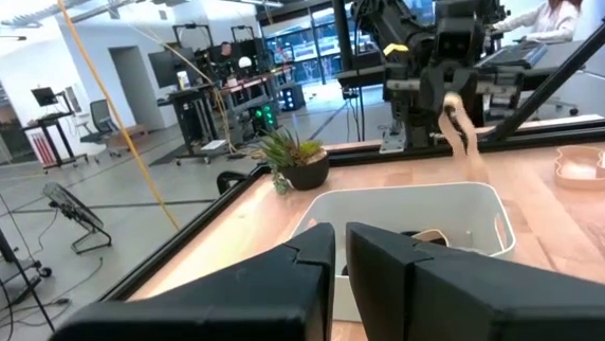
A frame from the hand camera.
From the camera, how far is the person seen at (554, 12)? 9.1 feet
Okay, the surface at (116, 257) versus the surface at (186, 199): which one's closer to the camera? the surface at (116, 257)
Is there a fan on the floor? Yes, a dark fan stands on the floor at the left.
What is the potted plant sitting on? The wooden tabletop
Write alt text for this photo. A robot gripper points toward a white bin on a wooden table in a workshop-like room with desks and monitors.
